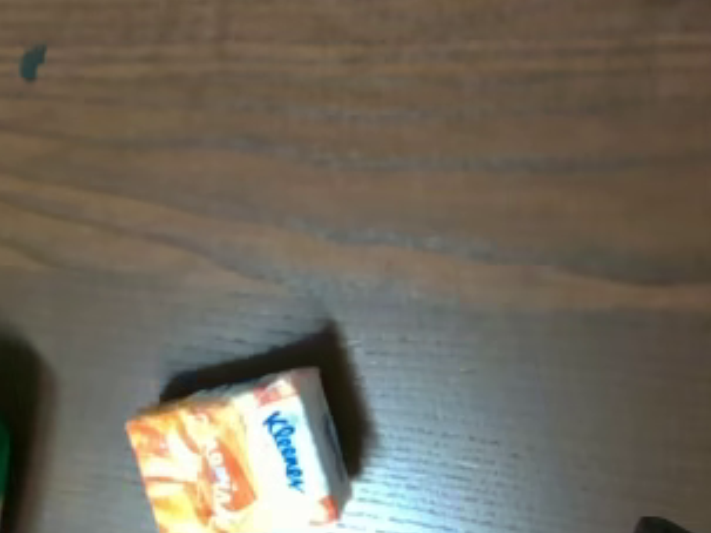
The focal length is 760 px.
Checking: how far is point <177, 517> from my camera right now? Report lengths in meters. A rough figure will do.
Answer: 0.27 m
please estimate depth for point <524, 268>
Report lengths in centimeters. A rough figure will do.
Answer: 26 cm
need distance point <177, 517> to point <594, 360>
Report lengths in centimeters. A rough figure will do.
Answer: 16 cm
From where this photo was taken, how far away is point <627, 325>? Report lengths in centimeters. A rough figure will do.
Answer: 26 cm
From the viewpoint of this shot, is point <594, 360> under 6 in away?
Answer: No
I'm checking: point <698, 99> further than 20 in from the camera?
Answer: No
